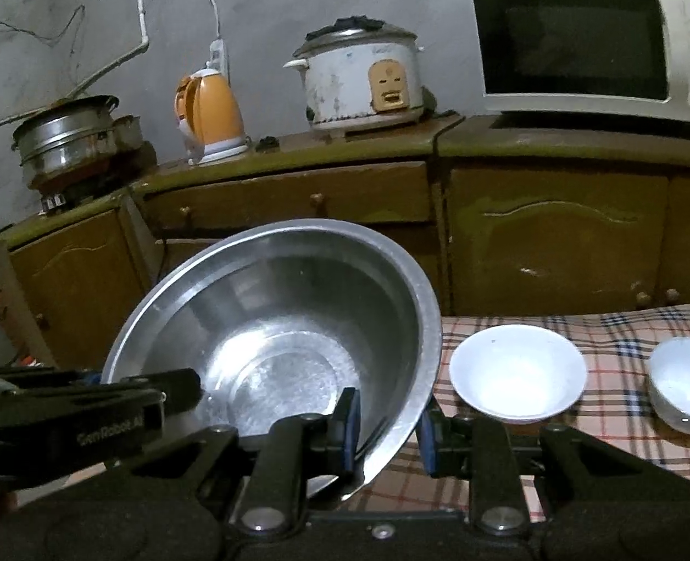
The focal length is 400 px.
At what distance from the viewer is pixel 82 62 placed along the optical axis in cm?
146.3

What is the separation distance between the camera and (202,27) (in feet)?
3.90

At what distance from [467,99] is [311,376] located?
1.02m

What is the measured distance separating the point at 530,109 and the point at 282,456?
688 mm

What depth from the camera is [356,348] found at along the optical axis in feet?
0.61

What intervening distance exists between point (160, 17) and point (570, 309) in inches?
64.71

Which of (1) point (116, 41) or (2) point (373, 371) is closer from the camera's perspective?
(2) point (373, 371)

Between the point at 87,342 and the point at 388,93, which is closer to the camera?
the point at 388,93

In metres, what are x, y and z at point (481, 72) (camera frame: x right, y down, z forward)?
(0.222, -0.355, 0.606)

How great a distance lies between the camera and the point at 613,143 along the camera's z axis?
507mm

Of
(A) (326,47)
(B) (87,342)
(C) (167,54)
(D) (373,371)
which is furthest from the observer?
(C) (167,54)

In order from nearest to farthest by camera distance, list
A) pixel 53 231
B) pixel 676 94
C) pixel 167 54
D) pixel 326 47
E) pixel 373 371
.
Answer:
pixel 373 371
pixel 676 94
pixel 326 47
pixel 53 231
pixel 167 54

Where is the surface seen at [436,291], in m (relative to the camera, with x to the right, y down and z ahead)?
(0.169, 0.020, 0.751)

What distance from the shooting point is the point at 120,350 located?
182 millimetres

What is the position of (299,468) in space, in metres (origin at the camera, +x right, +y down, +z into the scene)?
(-0.009, 0.035, 0.072)

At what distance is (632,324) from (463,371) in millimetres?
300

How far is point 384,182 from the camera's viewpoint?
2.185ft

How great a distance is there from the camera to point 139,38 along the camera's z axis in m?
1.30

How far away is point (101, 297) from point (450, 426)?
3.781 ft

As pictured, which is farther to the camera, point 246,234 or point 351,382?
point 246,234

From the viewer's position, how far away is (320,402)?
183 mm

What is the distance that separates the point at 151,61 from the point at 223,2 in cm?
41.3

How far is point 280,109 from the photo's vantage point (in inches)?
48.74
